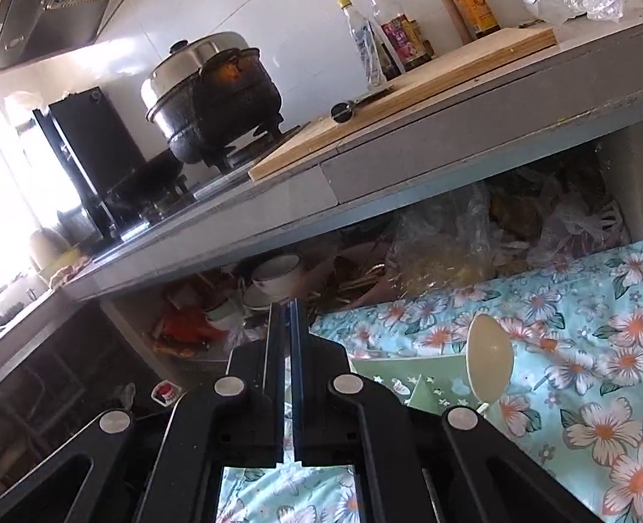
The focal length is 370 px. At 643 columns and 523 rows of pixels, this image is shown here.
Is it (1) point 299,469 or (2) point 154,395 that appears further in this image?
(2) point 154,395

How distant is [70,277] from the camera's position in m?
1.046

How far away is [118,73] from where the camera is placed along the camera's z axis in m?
1.152

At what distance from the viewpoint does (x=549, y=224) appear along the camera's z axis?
1.824 feet

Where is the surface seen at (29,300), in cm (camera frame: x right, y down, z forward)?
(-136.5, 22.6, 133.4)

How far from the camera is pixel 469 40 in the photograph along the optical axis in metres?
0.698

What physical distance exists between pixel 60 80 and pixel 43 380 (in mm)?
1387

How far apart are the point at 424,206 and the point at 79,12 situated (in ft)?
4.222

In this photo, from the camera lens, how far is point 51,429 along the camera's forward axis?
115.6 centimetres

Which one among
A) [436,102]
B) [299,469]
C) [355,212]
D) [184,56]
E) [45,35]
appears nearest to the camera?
[436,102]

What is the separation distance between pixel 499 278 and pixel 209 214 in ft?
1.502

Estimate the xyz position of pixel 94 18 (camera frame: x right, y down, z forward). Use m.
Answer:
(-0.834, -0.896, 0.953)

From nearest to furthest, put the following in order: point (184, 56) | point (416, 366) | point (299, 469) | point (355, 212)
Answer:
point (416, 366) < point (299, 469) < point (355, 212) < point (184, 56)

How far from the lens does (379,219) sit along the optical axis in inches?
37.30

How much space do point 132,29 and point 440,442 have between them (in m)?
1.465

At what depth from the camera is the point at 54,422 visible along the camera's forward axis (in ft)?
3.847

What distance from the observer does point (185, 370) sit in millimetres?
1155

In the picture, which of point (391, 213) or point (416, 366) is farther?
point (391, 213)

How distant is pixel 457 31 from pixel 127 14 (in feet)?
3.687

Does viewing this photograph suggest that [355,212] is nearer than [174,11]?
Yes

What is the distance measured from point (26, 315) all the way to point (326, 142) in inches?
47.66

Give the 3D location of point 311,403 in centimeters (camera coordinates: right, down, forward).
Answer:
(-0.2, 3.3, 8.0)

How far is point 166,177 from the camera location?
96.3 cm
